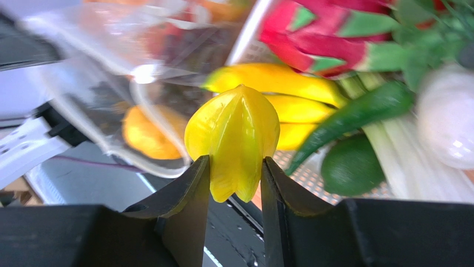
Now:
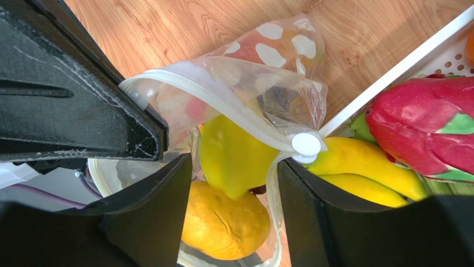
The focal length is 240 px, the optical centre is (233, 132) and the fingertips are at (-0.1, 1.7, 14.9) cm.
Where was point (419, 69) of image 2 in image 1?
out of view
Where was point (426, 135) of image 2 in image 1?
[287, 35]
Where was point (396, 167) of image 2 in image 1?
[305, 78]
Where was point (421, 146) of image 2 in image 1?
[289, 46]
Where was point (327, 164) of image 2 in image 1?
[225, 82]
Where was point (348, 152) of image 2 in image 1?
[249, 71]
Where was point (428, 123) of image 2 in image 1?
[285, 24]
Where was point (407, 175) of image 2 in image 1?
[320, 83]
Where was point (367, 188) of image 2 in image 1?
[290, 103]
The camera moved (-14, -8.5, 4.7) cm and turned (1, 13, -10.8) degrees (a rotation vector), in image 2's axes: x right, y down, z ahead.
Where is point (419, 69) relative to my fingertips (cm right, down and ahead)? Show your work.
In image 1: out of view, so can't triangulate
Estimated depth: about 27.3 cm
Right of the camera: about 21.4 cm
Down from the camera: about -7.3 cm
Offset = (right, down, depth) - fingertips = (21.4, -7.3, 27.3) - (-0.1, 1.7, 14.9) = (21.5, -9.0, 12.4) cm
Between the fingers? no
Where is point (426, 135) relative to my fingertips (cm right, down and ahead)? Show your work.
In image 1: (287, 35)
Lens distortion: small
With the camera's turn undone = (287, 35) rotated by (-1, -13, 10.8) degrees = (248, 49)
Parallax in x = 248 - 426 = -178 px
Pixels from centre = 248 - 233 = 15 px
Depth = (focal length * move right - pixels from centre * move ahead) / parallax = (240 * (-14) - 15 * 4.7) / (-178) = (-3360 - 70.5) / (-178) = -3430.5 / (-178) = 19.3 cm
Right of the camera: about 15.7 cm
Down from the camera: about 0.3 cm
Offset = (right, down, depth) - fingertips = (15.7, 0.3, 19.3) - (-0.1, 1.7, 14.9) = (15.8, -1.4, 4.4) cm
Between the fingers? no
